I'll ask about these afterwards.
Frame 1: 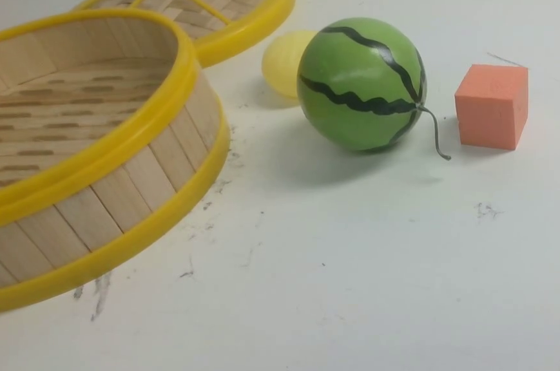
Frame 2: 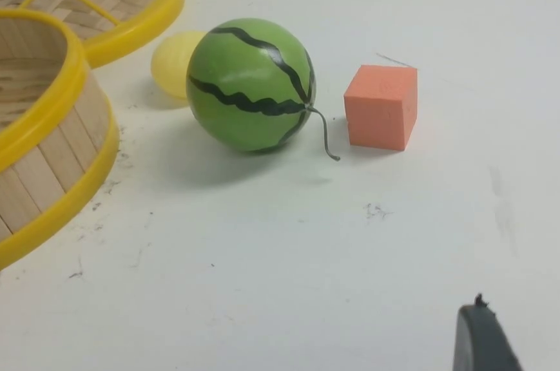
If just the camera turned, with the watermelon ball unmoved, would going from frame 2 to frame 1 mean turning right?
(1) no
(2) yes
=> (1)
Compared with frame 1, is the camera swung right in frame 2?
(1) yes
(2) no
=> (1)
